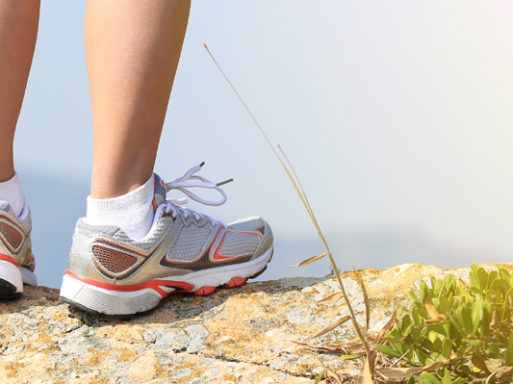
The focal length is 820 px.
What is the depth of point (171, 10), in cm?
87.0
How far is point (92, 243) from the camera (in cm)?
89.1
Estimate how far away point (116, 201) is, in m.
0.903
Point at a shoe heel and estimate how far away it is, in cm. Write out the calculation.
Position in the image: (107, 297)
Edges: (61, 292), (158, 304)
Size in pixels = √((158 − 61)² + (304 − 292)²) = 98 px
Actual size ≈ 10.6 cm
Distance = focal length × actual size / size in pixels = 820 × 10.6 / 98 = 88.7 cm
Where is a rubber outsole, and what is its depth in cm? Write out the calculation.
Position in the image: (154, 293)
Edges: (59, 298), (265, 269)
Size in pixels = √((265 − 59)² + (298 − 269)²) = 208 px
Actual size ≈ 22.9 cm
Distance = focal length × actual size / size in pixels = 820 × 22.9 / 208 = 90.3 cm
